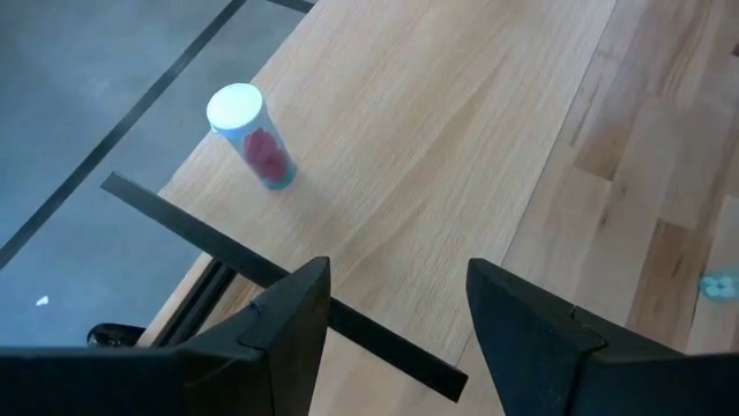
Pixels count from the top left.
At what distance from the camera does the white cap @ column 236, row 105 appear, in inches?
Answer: 6.6 in
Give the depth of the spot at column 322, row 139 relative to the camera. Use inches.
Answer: 9.0 in
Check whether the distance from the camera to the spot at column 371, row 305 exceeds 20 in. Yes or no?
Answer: no
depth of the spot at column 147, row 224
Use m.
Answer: 1.345 m
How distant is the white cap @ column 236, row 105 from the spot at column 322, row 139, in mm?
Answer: 70 mm
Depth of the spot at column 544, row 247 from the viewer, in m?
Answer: 0.335 m
